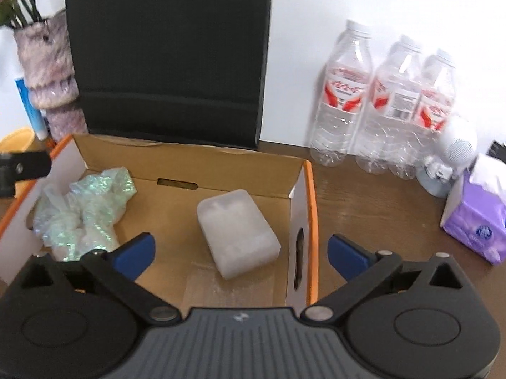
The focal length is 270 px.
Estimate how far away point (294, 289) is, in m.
0.23
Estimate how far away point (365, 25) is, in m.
0.27
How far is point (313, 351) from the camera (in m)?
0.04
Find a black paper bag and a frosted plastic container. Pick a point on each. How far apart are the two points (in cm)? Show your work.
Black paper bag: pixel (170, 19), depth ≈ 23.5 cm
Frosted plastic container: pixel (243, 242), depth ≈ 25.7 cm
Gap across the image ≈ 24.1 cm
Depth gap = 25.7 - 23.5 = 2.2 cm
Distance = √(gap across the image² + depth gap²) = √(24.1² + 2.2²) = 24.2 cm
